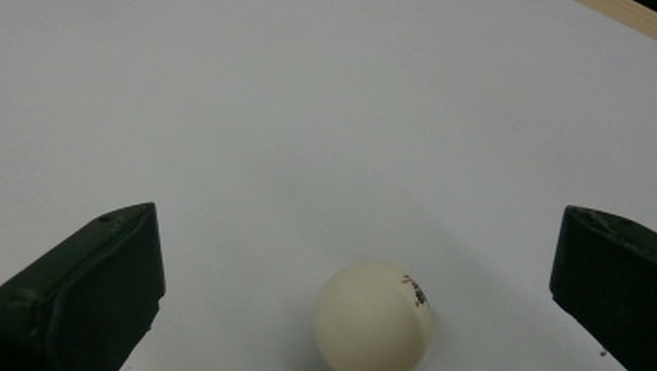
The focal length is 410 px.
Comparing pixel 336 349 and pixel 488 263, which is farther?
pixel 488 263

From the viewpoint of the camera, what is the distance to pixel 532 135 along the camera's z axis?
0.22 m

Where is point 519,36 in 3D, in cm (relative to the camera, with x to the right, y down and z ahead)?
(12.6, -9.8, 27.0)

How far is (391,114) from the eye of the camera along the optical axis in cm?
21.8

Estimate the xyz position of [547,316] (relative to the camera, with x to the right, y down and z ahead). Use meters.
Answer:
(0.089, 0.053, 0.165)

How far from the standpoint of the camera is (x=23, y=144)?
0.18 m

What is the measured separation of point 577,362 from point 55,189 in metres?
0.23

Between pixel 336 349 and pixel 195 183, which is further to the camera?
pixel 195 183

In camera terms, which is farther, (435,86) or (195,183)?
(435,86)

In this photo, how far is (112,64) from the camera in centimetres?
21.7

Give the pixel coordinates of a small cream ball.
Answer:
(376, 323)

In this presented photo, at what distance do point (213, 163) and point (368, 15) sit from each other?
149 millimetres

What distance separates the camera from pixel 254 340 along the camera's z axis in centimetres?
14.8

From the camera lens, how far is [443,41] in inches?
10.15

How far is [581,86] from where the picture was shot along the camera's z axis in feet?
0.81

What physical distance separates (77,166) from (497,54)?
24.3 cm

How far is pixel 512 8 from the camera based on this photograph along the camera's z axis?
0.943 feet

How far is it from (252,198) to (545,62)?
204mm
